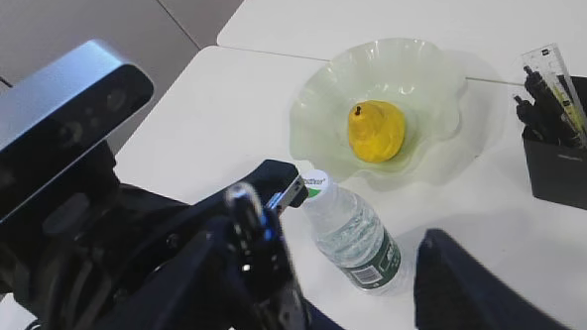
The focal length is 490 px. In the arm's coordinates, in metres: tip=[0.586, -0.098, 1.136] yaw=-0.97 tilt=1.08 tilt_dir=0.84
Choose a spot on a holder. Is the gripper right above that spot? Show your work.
Holder: at (573, 176)
Where the gripper would land: below the picture
Gap right in the picture ≈ 0.107 m
Gap up in the picture ≈ 0.164 m
Picture right, in the arm's axes = (cos(yaw), sin(yaw)) = (cos(-0.97), sin(-0.97)) = (0.565, -0.825)
Picture up, in the arm's axes = (-sin(yaw), cos(yaw)) = (0.825, 0.565)
Move = gap right · picture right + gap up · picture up = 0.107 · (0.565, -0.825) + 0.164 · (0.825, 0.565) = (0.196, 0.004) m
Target = tip + move = (0.586, -0.098) + (0.196, 0.004) = (0.782, -0.094) m
Length of the move = √(0.196² + 0.004²) = 0.196 m
Lined up (within 0.02 m)? 0.196 ≥ 0.02, so no
